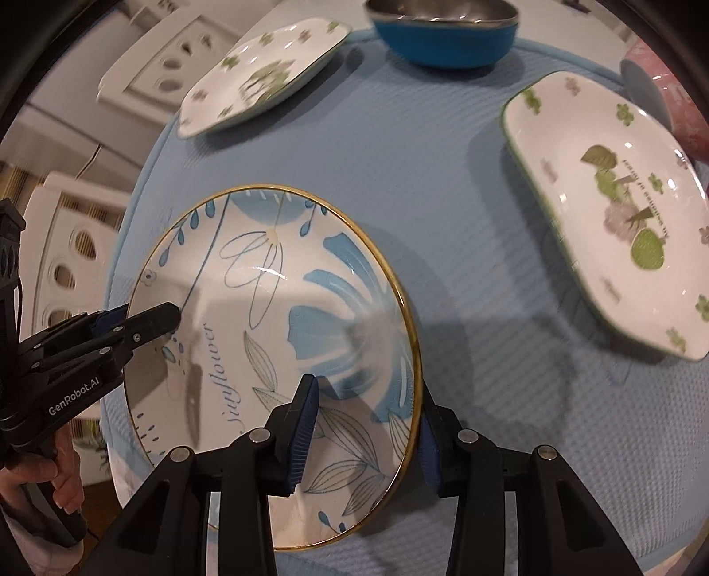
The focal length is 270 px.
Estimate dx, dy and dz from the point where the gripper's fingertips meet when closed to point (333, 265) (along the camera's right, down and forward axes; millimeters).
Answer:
(-12, -60, 2)

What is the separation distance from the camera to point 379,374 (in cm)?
11.6

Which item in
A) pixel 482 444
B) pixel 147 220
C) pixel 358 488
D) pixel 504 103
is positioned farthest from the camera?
pixel 147 220

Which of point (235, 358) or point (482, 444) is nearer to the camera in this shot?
point (482, 444)

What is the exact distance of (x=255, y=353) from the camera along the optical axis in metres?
0.145

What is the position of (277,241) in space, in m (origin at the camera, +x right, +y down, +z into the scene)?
(-0.043, -0.040, 0.143)

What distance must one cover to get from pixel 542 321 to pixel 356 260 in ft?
0.325

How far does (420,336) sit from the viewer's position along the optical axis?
5.08 inches

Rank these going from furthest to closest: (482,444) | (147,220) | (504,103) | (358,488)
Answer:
(147,220) → (504,103) → (358,488) → (482,444)

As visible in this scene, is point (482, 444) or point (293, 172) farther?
point (293, 172)

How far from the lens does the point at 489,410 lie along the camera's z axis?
116mm

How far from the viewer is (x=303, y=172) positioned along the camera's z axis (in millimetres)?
161

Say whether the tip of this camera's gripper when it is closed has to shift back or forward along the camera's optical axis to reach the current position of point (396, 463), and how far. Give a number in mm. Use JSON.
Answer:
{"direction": "back", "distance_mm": 30}

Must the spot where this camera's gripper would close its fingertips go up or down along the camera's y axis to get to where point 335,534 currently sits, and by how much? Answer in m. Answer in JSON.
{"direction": "down", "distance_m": 0.067}

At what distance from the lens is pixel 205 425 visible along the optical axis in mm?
147

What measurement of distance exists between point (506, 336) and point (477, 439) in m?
0.067

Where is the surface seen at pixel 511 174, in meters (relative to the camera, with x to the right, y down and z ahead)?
(0.093, -0.082, 0.126)

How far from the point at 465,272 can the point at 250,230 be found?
0.122 meters

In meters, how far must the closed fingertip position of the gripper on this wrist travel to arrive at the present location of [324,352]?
0.024

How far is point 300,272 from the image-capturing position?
0.466 feet

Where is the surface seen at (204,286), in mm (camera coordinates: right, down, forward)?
(-100, -18, 160)

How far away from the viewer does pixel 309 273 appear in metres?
0.140

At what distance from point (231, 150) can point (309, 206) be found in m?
0.143

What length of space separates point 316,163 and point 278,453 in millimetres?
167

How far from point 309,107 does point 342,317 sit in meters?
0.180

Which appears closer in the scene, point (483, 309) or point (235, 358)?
point (483, 309)

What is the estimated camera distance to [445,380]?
0.408ft
